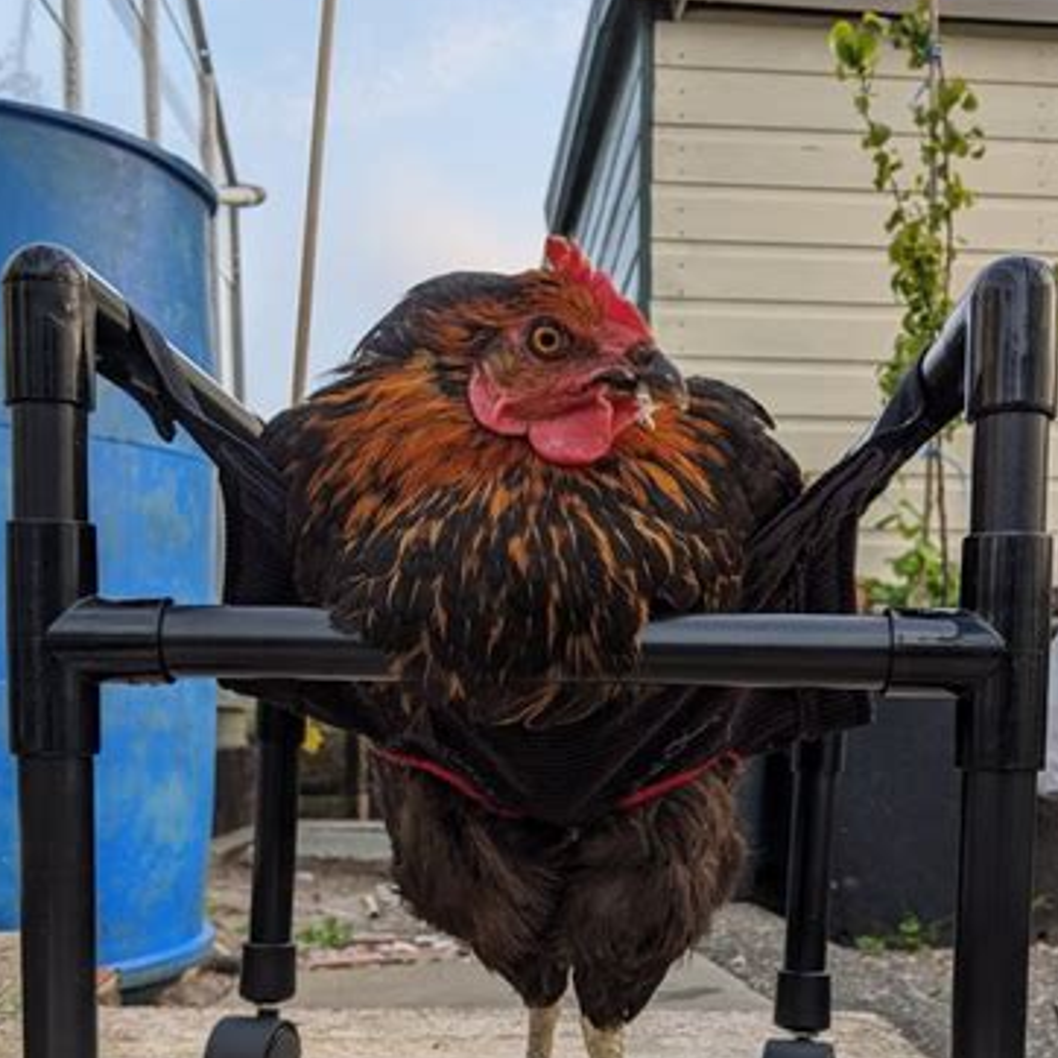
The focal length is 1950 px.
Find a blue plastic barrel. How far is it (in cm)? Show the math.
Position in the image: (132, 510)
Endpoints: (27, 106), (124, 983)
Apparent size = sqrt((124 - 27)**2 + (983 - 106)**2) = 882 px
True size ~ 80.0 cm
Distance from the camera = focal length * true size / apparent size = 1950 * 80.0 / 882 = 176.9 cm
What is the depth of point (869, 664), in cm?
84.2
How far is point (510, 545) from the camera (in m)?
0.862
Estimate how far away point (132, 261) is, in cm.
181.5
